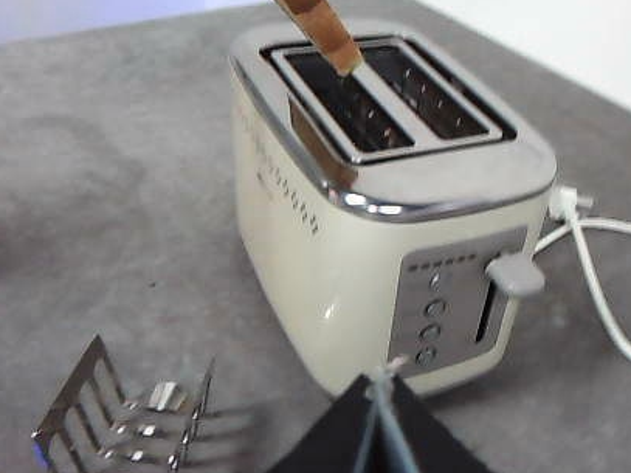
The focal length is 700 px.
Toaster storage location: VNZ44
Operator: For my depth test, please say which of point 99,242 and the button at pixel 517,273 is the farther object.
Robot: point 99,242
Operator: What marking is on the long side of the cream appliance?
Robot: A row of small dark slots
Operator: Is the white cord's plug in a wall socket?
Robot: No
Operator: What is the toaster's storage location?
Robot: The toaster's storage location is VNZ44.
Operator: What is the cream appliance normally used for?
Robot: Toasting bread
